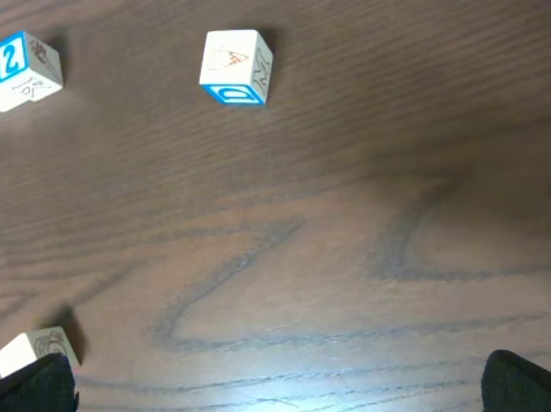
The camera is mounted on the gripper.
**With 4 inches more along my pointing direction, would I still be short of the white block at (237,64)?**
yes

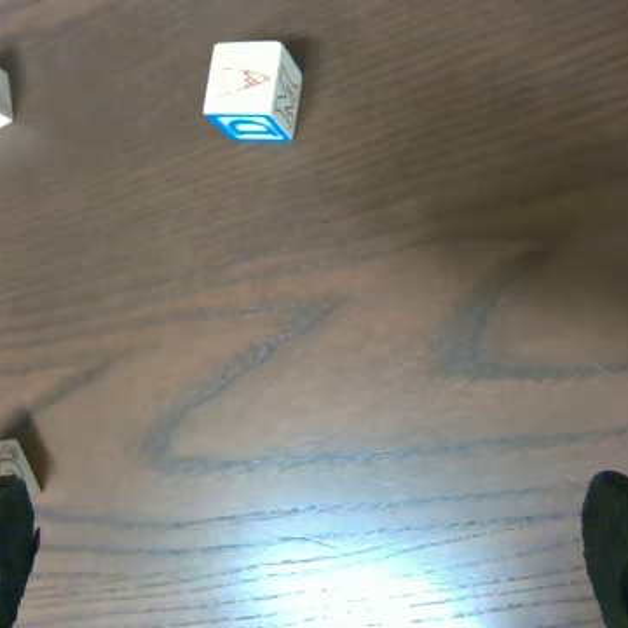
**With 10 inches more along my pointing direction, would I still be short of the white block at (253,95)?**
no

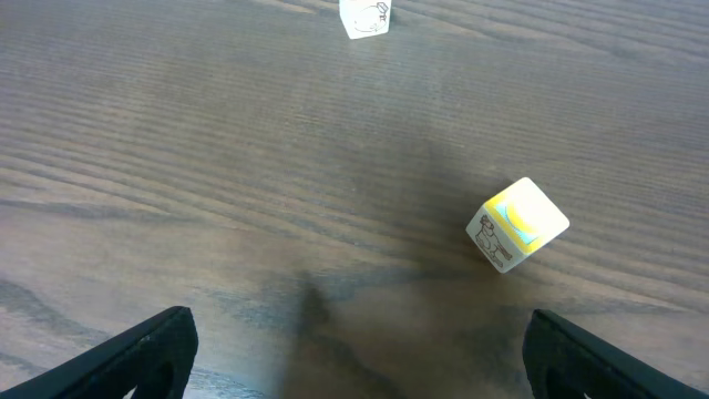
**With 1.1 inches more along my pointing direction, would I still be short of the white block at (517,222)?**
yes

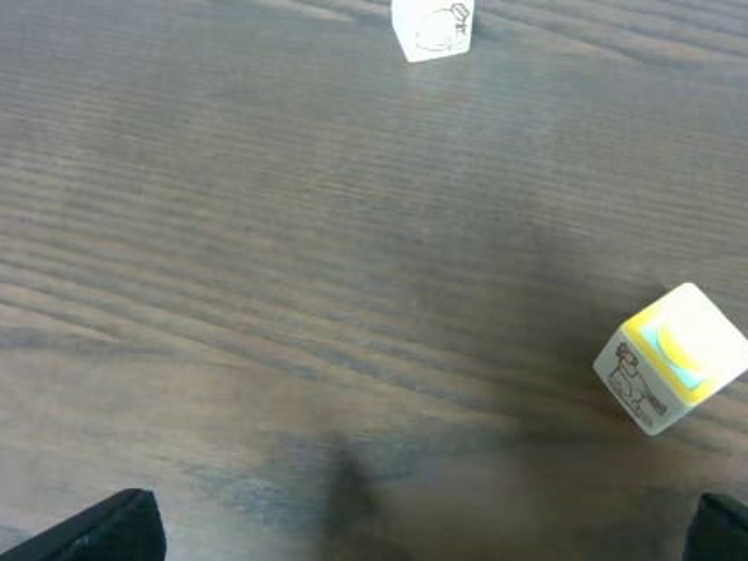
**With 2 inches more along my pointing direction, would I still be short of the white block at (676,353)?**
yes

